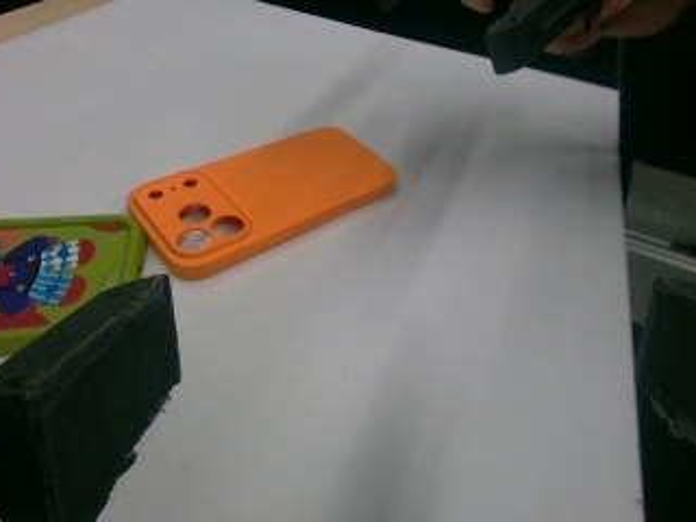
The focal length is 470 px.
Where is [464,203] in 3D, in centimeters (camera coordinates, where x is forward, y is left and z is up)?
(31.0, -7.7, 3.8)

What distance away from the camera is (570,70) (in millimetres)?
478

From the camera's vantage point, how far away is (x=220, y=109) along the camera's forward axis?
0.356m

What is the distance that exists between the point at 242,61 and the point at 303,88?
0.215 ft

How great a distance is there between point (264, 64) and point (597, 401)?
362 millimetres

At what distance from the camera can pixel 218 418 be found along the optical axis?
0.195 m

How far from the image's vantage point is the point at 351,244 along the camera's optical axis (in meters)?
0.273

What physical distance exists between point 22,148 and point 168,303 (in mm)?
288

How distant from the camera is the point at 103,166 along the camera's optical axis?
29.8 centimetres

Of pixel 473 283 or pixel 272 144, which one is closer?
pixel 473 283

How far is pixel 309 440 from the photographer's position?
0.193 metres

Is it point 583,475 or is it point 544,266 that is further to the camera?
point 544,266

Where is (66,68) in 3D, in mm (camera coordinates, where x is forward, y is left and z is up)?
(375, 220, 151)

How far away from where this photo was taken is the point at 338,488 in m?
0.181

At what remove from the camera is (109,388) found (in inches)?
2.70

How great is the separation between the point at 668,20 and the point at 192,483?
35.1cm

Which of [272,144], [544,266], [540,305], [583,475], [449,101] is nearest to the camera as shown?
[583,475]

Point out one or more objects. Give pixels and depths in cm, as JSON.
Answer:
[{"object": "green case", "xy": [11, 283], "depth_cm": 21.7}, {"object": "orange case", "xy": [264, 199], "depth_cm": 27.4}]
